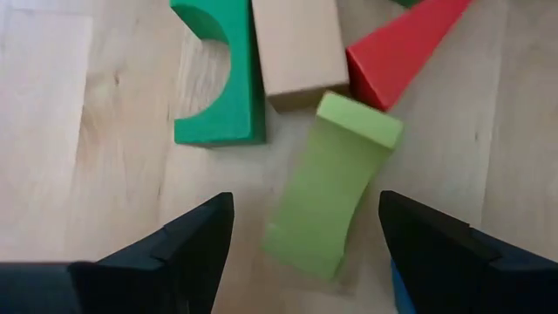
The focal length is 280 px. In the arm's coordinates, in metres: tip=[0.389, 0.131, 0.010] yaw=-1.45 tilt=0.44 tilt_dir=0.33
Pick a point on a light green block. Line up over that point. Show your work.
Light green block: at (355, 133)
Where the gripper would land: (307, 209)
Gap right in the picture: about 0.018 m
Gap up in the picture: about 0.028 m
Picture right, in the arm's axes = (cos(yaw), sin(yaw)) = (cos(-1.45), sin(-1.45)) = (0.121, -0.993)
Picture up, in the arm's axes = (-sin(yaw), cos(yaw)) = (0.993, 0.121)
Move = gap right * picture right + gap up * picture up = 0.018 * (0.121, -0.993) + 0.028 * (0.993, 0.121) = (0.030, -0.014) m
Goal = tip + move = (0.389, 0.131) + (0.030, -0.014) = (0.419, 0.117) m
Length of the move = sqrt(0.030^2 + (-0.014)^2) = 0.033 m
Lined up to begin with (within 0.02 m)? 0.033 >= 0.02, so no
